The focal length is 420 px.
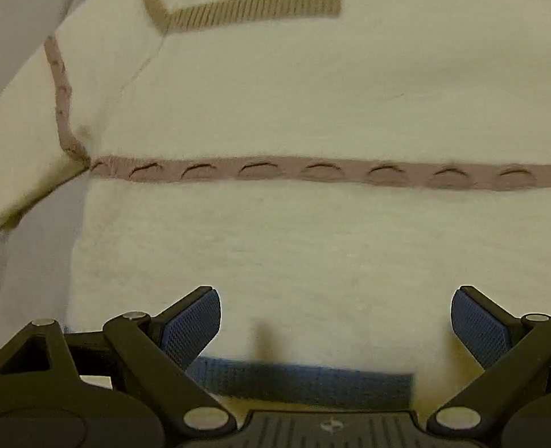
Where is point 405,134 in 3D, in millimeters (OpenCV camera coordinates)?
(62, -43, 192)

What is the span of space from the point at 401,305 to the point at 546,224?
0.077 metres

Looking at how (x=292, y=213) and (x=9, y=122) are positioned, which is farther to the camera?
(x=9, y=122)

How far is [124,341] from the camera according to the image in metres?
0.085

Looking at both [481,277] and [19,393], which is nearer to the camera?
[19,393]

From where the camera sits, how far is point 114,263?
220 mm

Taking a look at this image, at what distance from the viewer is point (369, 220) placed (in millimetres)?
190

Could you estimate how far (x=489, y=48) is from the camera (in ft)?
0.600

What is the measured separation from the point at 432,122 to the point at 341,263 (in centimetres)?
8.1

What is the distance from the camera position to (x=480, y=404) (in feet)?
0.192

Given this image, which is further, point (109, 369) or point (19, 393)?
point (109, 369)

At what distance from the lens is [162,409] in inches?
2.48

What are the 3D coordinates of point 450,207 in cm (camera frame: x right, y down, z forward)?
(7.9, -0.7, 18.0)

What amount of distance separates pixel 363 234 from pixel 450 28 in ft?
0.391

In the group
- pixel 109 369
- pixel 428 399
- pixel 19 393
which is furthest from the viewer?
pixel 428 399

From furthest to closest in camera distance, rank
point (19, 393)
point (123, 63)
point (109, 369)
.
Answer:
point (123, 63)
point (109, 369)
point (19, 393)

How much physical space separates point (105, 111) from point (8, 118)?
12.3 cm

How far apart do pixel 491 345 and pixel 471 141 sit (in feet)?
0.380

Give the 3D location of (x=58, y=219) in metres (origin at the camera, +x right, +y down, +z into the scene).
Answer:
(-0.146, -0.001, 0.258)

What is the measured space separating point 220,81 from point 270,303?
122 mm

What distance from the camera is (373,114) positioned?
7.79 inches

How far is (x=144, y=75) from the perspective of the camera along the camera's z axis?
24.1 centimetres

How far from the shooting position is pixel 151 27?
0.247 metres
